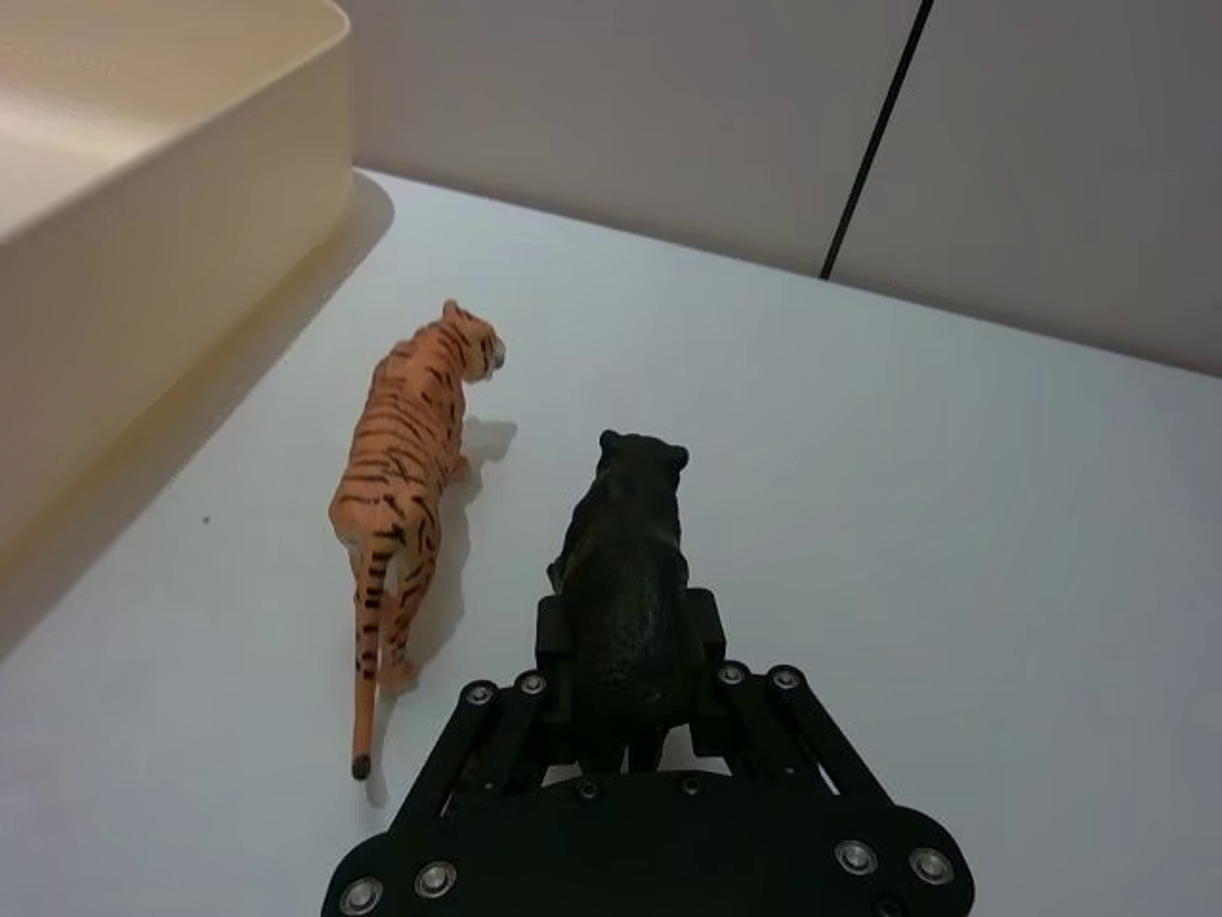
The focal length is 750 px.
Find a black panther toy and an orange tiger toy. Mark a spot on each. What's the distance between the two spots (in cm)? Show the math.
Black panther toy: pixel (629, 526), depth: about 16.3 cm
Orange tiger toy: pixel (405, 488), depth: about 16.7 cm
Gap in the image plane: about 5.0 cm
Depth gap = 16.7 - 16.3 = 0.4 cm
Distance = sqrt(gap in the image plane^2 + depth gap^2) = sqrt(5.0^2 + 0.4^2) = 5.0 cm
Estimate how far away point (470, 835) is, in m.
0.105
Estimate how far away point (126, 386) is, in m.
0.209
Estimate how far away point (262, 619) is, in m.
0.193
